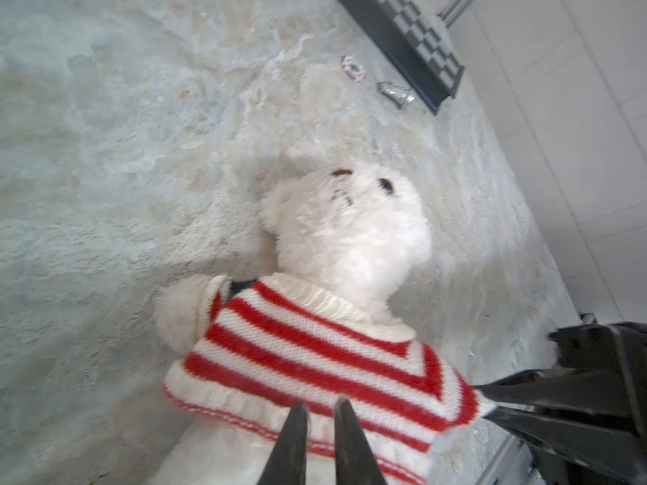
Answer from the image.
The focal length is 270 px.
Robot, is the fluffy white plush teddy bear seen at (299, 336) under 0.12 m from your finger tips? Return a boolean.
True
